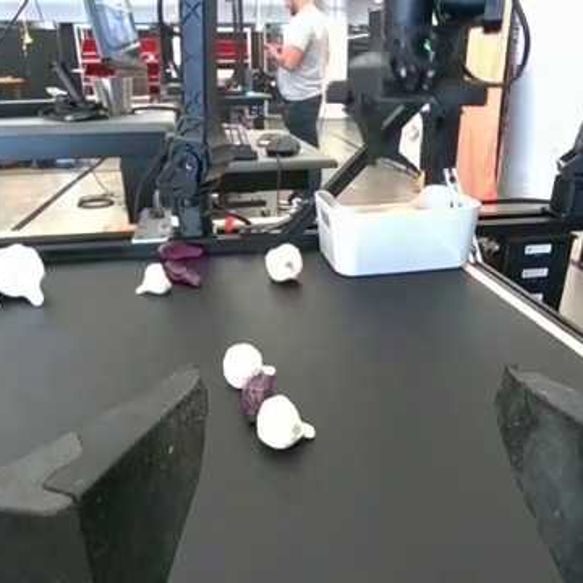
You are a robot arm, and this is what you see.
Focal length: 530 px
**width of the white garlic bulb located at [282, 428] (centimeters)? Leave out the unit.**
2.9

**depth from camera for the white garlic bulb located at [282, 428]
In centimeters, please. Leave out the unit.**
34.8

